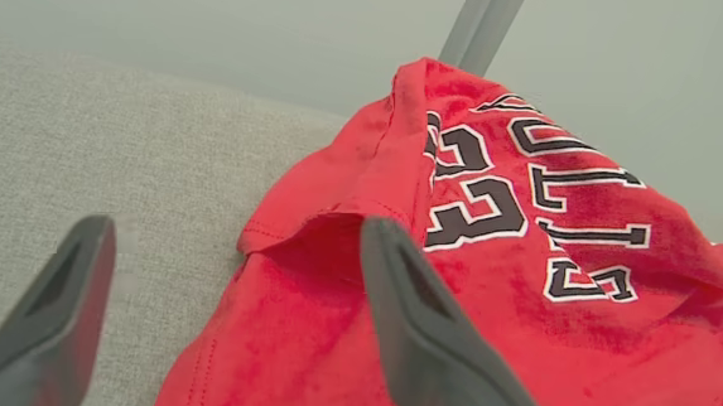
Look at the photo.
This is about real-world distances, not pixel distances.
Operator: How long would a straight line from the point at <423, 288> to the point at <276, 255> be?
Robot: 177 millimetres
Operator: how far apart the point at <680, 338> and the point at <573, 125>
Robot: 589 millimetres
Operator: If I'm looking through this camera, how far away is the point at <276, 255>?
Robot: 263 millimetres
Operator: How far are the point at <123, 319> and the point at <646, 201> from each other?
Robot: 268 millimetres
